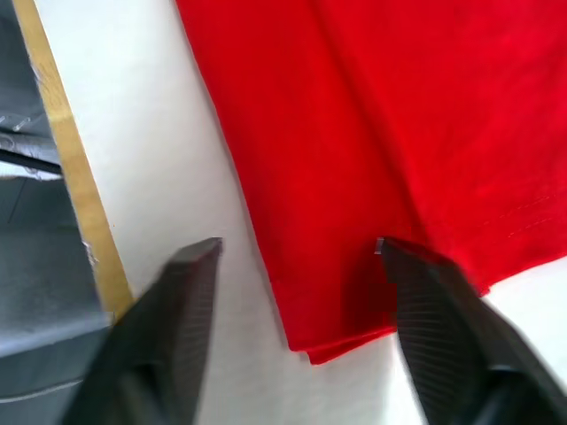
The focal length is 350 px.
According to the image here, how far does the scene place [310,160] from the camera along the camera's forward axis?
4.32 inches

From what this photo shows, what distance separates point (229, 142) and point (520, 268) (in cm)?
10.1

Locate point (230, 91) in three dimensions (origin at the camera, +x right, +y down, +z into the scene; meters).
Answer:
(-0.019, -0.042, 0.122)

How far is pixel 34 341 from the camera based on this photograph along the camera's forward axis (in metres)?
0.23

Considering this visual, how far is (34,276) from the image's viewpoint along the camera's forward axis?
238 millimetres

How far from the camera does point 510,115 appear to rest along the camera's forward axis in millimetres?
114

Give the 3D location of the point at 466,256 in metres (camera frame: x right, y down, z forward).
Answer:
(0.054, 0.014, 0.103)

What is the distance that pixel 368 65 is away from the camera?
0.390 feet

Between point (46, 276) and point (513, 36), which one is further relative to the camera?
point (46, 276)

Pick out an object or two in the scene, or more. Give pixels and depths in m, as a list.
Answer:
- hem [328,337]: 0.098 m

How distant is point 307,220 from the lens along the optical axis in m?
0.10

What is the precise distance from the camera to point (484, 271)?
0.10 meters

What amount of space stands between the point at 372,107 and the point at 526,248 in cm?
6.5

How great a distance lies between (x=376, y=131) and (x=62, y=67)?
116mm

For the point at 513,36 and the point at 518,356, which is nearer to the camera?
the point at 518,356

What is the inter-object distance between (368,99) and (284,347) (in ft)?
0.27

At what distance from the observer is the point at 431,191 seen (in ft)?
0.35
